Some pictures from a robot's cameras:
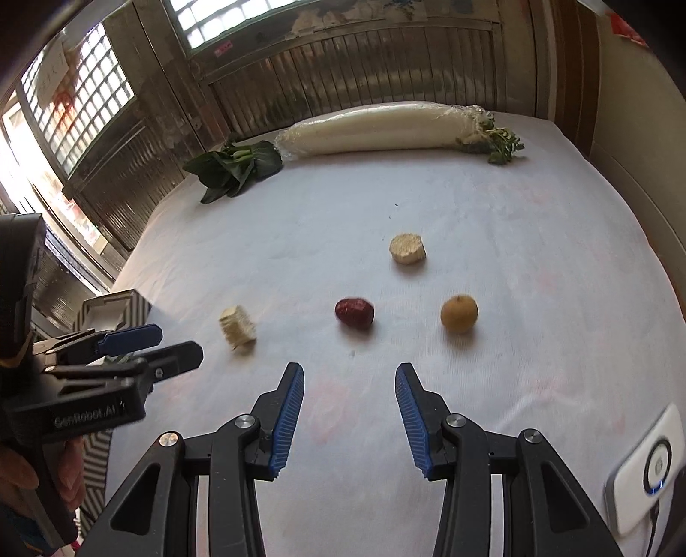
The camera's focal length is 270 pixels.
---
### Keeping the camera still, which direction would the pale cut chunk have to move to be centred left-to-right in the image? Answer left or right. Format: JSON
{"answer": "right"}

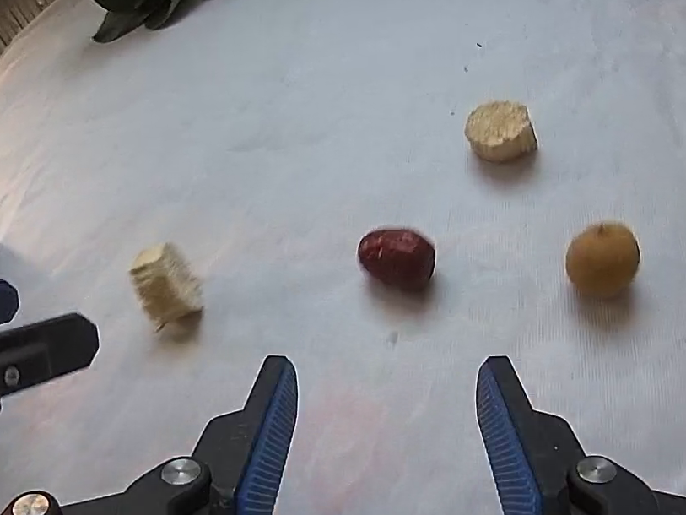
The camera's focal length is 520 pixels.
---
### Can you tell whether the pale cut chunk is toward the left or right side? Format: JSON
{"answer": "left"}

